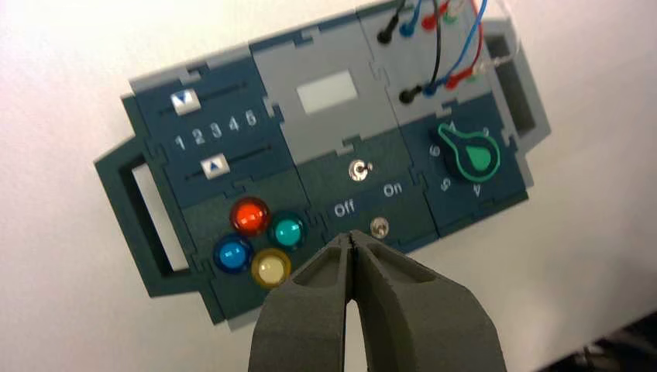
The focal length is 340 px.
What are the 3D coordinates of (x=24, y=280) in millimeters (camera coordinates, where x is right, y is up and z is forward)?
(-277, -84, 303)

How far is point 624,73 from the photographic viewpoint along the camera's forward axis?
1.432ft

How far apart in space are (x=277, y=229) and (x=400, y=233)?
109mm

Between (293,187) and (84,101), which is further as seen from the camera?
(84,101)

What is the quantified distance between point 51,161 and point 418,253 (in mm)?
383

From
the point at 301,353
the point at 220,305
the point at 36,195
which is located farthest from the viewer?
the point at 36,195

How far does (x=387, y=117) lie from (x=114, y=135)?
0.258 m

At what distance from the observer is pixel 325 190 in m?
0.290

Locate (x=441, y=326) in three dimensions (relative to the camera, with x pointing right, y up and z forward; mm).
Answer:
(24, -29, 70)

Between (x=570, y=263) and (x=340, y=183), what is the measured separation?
0.339m

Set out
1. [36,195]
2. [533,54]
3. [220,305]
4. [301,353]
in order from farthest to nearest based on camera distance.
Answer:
[533,54], [36,195], [220,305], [301,353]

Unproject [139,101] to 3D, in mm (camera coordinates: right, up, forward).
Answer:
(-150, 70, 266)

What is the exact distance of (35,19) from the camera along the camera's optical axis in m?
0.310

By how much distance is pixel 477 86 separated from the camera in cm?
31.3

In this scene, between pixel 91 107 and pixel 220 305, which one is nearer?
pixel 220 305

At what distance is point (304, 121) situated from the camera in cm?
28.8

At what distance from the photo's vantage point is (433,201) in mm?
305

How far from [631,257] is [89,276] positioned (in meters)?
0.638

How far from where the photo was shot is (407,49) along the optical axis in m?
0.302

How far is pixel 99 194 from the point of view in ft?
1.033

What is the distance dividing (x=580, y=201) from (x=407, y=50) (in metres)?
0.312

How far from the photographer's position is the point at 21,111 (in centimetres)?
30.3

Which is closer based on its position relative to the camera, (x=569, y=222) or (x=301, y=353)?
(x=301, y=353)
